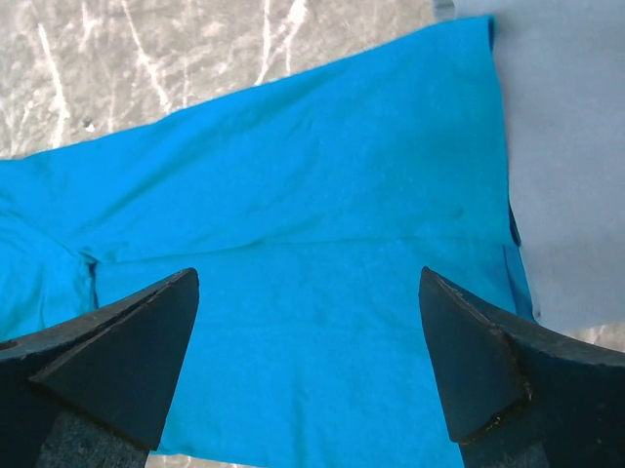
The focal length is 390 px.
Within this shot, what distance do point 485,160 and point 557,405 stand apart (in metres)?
0.180

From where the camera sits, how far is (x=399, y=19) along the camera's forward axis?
0.864ft

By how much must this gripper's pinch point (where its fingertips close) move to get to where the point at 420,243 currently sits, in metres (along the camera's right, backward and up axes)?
(0.074, -0.115, 0.011)

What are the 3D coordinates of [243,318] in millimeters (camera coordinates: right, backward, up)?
(-63, -319, -72)

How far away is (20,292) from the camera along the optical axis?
0.420 meters

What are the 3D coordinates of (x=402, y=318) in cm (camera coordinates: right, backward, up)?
(5.9, -27.3, -6.1)

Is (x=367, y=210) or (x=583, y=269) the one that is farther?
(x=367, y=210)

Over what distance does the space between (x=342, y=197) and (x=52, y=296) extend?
0.334 meters

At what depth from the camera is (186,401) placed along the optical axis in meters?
0.348

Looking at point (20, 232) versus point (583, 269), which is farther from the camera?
point (20, 232)

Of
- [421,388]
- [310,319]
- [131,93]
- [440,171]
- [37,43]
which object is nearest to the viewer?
[440,171]

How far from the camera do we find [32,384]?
6.5 cm

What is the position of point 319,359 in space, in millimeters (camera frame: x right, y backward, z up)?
(0, -298, -99)

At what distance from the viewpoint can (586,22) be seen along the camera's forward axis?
0.196 m

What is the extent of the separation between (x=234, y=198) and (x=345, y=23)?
156mm

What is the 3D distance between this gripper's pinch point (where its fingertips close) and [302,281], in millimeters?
151

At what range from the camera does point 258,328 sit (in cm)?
31.5

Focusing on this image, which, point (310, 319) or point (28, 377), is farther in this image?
point (310, 319)

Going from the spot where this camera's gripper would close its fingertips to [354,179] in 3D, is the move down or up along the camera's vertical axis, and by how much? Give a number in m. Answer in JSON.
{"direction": "up", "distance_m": 0.056}

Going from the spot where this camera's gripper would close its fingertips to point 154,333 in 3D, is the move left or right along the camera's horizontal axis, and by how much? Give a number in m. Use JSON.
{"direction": "left", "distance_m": 0.043}

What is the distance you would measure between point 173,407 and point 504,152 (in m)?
0.345

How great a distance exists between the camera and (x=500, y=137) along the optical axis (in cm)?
20.8

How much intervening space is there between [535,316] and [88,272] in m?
0.386

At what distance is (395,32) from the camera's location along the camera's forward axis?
26.5cm

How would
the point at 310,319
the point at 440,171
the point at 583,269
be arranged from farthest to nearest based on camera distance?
the point at 310,319
the point at 440,171
the point at 583,269

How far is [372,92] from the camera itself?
0.262 metres

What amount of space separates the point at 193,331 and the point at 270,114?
0.651 ft
